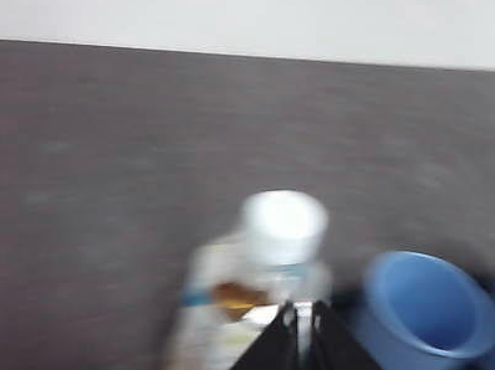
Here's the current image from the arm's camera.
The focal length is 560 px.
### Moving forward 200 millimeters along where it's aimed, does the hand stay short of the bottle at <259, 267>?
no

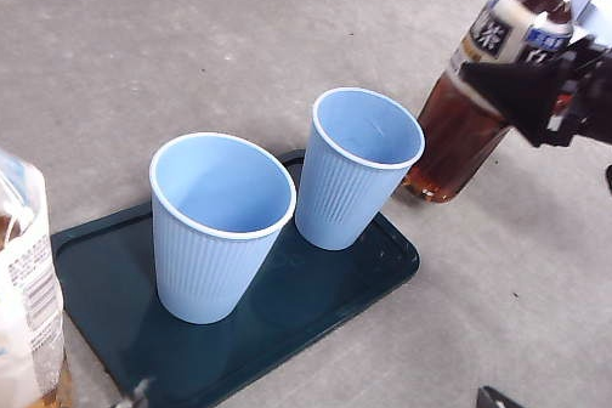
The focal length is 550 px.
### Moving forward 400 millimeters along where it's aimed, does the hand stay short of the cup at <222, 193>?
no

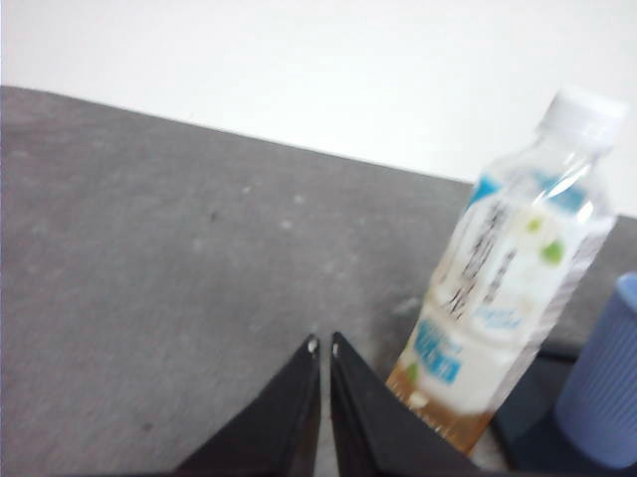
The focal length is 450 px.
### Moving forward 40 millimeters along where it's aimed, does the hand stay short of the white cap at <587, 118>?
yes

